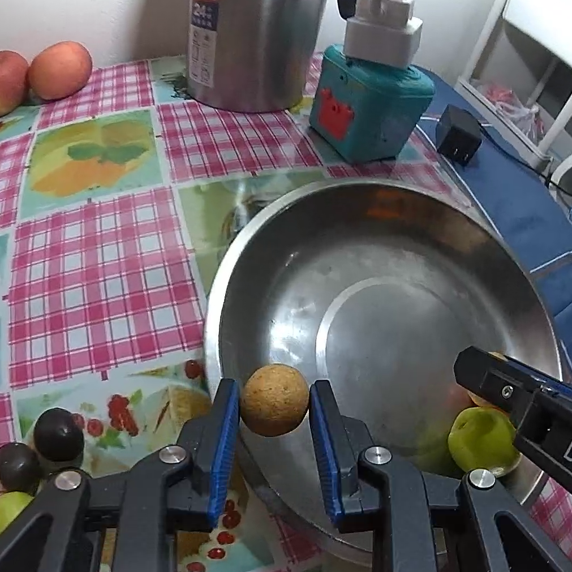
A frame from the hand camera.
1. If the steel bowl at (378, 216) were pushed sideways toward the image's nearest edge, would it go right or left?
Right
2. Under the convention that brightness falls off with distance from the lens in a depth image, which object shows up more dimly, the white lamp or the round tan fruit at (274, 399)?
The white lamp
3. Suppose someone insists the round tan fruit at (274, 399) is not farther from the camera than the steel thermos jug. Are they right or wrong?
Right
4. Approaching the white lamp to sweep it apart from the round tan fruit at (274, 399): come at it from the right or left, in camera terms?
Left
5. Using top-left origin pixel coordinates, which of the steel thermos jug or the round tan fruit at (274, 399) has the minimum vertical coordinate?
The steel thermos jug
6. Measured horizontally, which side edge of the photo is a longer distance from the steel bowl at (378, 216): left or right?
Left
